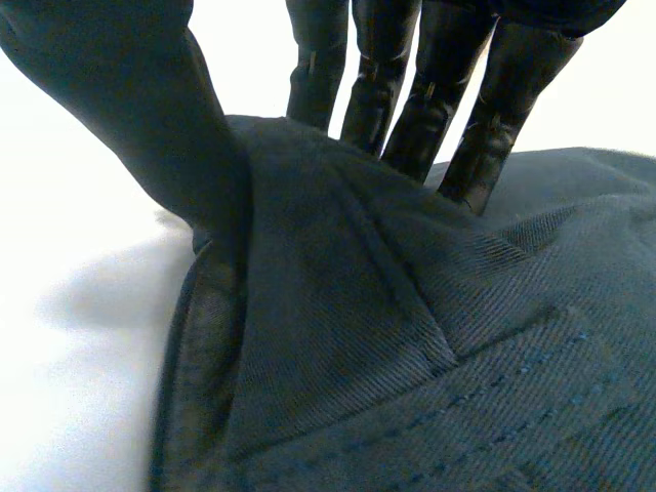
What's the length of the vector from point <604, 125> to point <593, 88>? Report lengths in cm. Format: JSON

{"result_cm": 6.6}

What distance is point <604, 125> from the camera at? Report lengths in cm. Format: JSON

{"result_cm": 63.4}

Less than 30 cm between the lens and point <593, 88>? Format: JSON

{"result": false}

